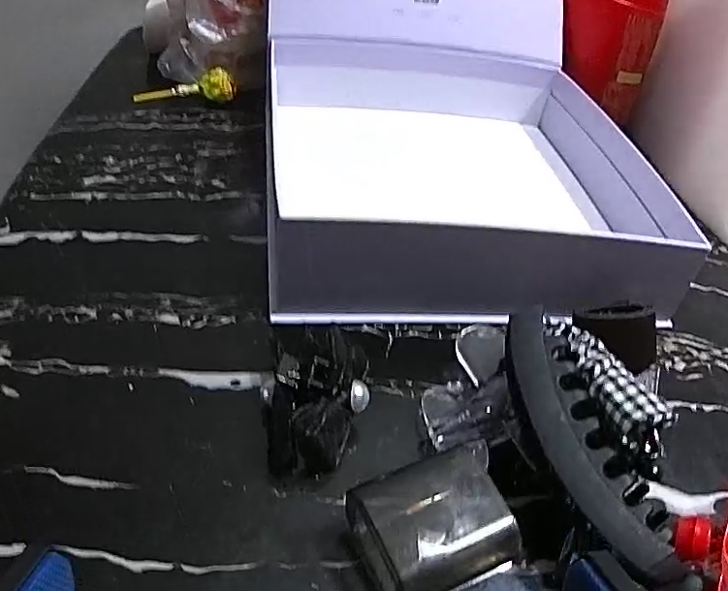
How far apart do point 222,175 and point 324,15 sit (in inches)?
5.64

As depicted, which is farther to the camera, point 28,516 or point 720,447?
point 720,447

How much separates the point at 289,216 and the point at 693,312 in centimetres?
25.3

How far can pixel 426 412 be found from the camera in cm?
24.6

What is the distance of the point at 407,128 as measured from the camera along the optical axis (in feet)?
1.39

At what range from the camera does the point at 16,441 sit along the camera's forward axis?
0.21 meters

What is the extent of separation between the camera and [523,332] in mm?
225

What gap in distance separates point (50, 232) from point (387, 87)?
25.7cm

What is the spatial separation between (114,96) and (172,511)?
367 mm

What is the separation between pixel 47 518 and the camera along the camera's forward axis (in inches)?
7.33

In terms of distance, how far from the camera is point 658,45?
438mm

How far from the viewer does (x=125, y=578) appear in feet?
0.58

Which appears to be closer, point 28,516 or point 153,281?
point 28,516

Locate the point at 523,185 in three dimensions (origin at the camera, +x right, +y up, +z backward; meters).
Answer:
(0.108, 0.076, -0.390)

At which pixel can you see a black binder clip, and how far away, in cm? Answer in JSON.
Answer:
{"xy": [310, 403], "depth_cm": 21.6}

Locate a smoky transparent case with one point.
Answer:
[432,538]

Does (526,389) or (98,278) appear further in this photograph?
(98,278)

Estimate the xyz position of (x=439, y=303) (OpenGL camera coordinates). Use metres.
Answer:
(0.036, -0.004, -0.281)

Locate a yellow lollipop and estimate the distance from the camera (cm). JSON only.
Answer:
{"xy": [200, 87], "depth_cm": 42.4}

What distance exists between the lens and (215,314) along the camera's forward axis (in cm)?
27.3
